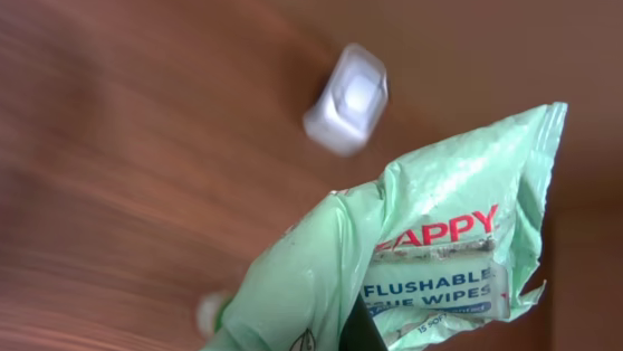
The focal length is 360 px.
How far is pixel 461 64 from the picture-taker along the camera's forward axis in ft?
1.956

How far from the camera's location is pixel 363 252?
0.257ft

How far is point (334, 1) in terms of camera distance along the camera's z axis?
0.560 meters

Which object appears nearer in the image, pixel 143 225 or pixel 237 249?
pixel 143 225

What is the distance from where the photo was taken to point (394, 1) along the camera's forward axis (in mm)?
527

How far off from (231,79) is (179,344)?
1.160 ft

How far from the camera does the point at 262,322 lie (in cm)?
7.2

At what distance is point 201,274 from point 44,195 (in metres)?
0.191

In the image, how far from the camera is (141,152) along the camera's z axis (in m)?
0.439

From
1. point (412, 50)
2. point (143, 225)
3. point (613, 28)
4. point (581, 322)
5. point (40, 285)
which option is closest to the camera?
point (40, 285)

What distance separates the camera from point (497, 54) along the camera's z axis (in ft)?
1.824

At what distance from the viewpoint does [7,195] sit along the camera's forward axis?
1.188 feet

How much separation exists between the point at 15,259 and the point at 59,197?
0.235 feet

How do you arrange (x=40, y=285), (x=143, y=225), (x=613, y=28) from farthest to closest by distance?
(x=613, y=28) → (x=143, y=225) → (x=40, y=285)

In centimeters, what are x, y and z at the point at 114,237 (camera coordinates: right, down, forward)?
(-22.2, 7.0, 40.6)

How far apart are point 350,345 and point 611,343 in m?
0.981

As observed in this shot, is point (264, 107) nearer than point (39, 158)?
No

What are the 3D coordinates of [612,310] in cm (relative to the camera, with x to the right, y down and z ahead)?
(65.5, 29.3, 77.2)

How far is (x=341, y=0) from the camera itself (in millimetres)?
555

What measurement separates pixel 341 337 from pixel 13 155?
43.8cm

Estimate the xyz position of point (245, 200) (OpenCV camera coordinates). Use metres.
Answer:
(-0.091, 0.035, 0.500)

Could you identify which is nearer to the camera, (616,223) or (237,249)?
(237,249)
